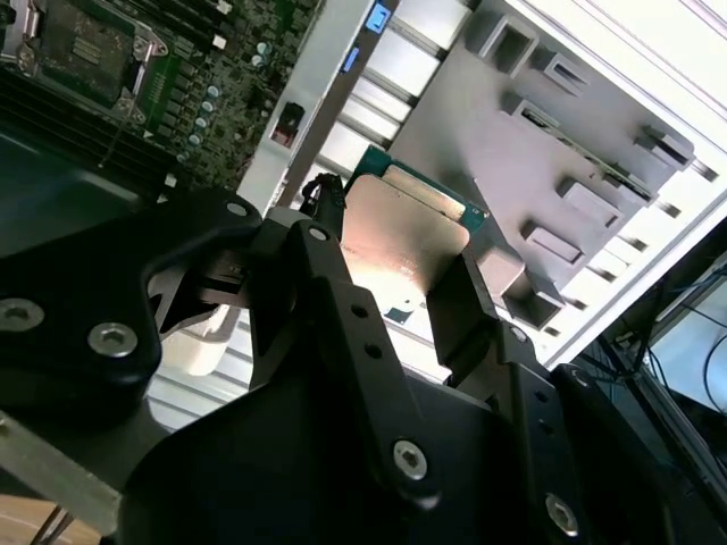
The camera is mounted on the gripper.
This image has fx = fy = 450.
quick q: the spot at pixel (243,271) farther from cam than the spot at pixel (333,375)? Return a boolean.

True

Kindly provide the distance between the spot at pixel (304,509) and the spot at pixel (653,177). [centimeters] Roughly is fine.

42

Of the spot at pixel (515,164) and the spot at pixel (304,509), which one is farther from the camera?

spot at pixel (515,164)

